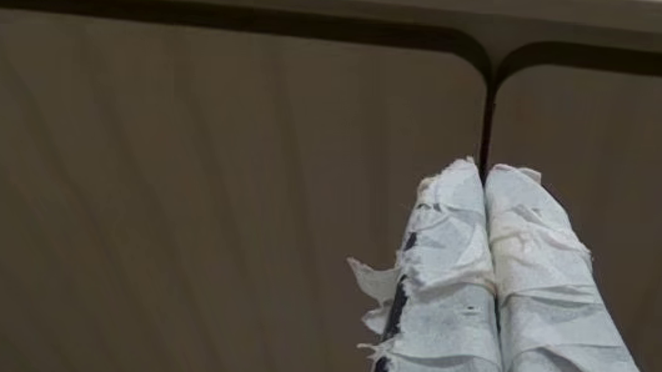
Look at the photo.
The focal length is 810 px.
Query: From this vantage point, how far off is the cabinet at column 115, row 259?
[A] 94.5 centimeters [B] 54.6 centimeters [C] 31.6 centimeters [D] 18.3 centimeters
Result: B
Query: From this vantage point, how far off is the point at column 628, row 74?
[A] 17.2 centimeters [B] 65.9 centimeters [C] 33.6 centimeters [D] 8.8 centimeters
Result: C
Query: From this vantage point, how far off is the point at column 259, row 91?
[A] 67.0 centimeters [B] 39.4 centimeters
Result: B
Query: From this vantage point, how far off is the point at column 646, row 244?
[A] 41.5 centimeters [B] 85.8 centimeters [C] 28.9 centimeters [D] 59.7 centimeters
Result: A
